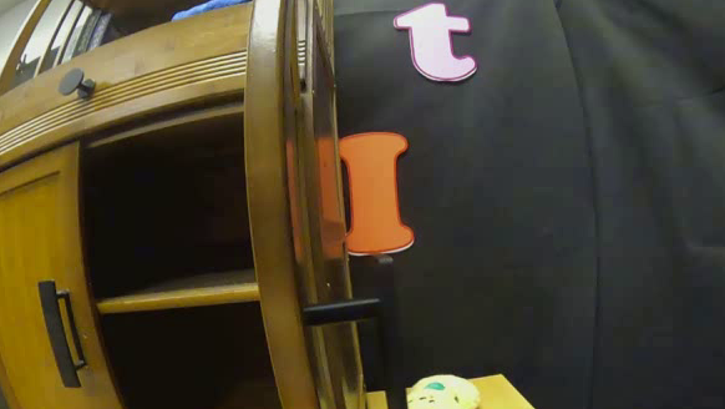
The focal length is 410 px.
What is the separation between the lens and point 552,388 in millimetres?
896

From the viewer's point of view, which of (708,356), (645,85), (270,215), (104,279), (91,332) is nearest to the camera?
(270,215)

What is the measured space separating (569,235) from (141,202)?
1.034 m

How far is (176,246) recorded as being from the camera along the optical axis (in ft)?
2.457

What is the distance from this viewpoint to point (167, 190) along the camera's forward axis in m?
0.755

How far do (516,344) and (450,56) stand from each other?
3.041 feet

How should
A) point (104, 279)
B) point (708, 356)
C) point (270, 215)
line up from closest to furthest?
point (270, 215)
point (104, 279)
point (708, 356)

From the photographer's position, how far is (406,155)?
1029mm

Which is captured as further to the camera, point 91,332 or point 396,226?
point 396,226

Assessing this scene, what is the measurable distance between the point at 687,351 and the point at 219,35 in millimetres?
1043

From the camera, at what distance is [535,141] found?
991 mm

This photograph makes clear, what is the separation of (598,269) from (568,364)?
12.42 inches

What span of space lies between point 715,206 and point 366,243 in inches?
32.96

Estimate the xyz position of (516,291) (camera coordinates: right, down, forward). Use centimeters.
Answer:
(40.4, 24.9, 95.8)

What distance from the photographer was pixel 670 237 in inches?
26.90

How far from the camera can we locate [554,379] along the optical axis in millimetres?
899

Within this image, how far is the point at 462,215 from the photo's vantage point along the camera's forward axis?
1000mm

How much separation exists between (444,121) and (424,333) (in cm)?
64.6

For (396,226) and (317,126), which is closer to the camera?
(317,126)

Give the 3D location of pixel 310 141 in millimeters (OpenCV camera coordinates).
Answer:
(-55, -77, 417)

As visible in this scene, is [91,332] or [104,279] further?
[104,279]

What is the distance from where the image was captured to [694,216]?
0.622 metres

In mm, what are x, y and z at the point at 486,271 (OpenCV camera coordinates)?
(322, 191, 978)
